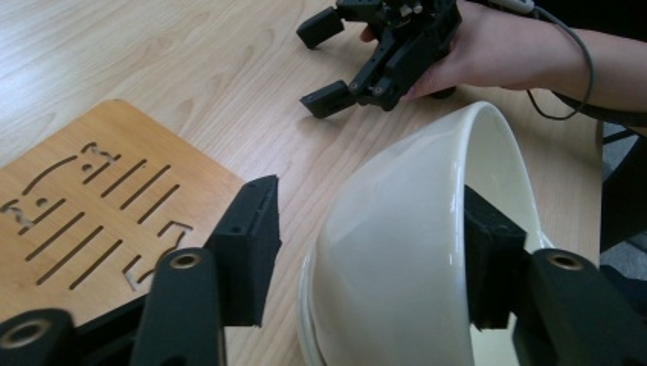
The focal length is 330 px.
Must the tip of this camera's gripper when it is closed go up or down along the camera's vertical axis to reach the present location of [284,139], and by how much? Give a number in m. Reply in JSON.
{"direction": "up", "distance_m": 0.042}

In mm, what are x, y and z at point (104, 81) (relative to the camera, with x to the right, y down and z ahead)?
(-169, -78, 253)

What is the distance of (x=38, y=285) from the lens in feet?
0.58

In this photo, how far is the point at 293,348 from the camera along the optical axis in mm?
192

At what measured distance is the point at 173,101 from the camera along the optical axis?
257mm

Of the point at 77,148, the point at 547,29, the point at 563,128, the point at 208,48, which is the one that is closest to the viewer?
the point at 77,148

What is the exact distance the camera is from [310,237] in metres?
0.23

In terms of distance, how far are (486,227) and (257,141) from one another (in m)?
0.21

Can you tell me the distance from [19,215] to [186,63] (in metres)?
0.16

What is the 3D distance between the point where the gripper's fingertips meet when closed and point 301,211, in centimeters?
12.6

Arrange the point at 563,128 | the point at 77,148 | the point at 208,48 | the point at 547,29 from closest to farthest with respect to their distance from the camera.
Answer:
the point at 77,148 < the point at 547,29 < the point at 208,48 < the point at 563,128

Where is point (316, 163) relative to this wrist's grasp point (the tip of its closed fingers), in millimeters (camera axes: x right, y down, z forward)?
(-15, -23, 144)

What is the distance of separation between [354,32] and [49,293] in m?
0.33

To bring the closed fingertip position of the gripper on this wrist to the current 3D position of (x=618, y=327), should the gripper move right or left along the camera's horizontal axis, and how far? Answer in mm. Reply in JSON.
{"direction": "right", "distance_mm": 37}

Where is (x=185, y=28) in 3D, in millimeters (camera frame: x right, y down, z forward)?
(-126, -141, 299)

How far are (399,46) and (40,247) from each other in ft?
0.85

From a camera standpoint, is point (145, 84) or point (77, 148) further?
point (145, 84)

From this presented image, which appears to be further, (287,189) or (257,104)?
(257,104)

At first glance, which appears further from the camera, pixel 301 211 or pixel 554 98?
pixel 554 98

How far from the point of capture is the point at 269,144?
257 mm

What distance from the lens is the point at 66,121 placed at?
0.23 metres

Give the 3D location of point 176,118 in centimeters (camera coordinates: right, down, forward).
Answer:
(-11.2, -4.9, 25.0)

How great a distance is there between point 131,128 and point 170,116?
0.03 m

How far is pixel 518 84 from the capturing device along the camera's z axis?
10.49 inches

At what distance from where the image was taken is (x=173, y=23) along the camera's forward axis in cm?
29.8

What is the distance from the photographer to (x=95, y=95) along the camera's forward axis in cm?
24.5

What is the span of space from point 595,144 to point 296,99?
1.053ft
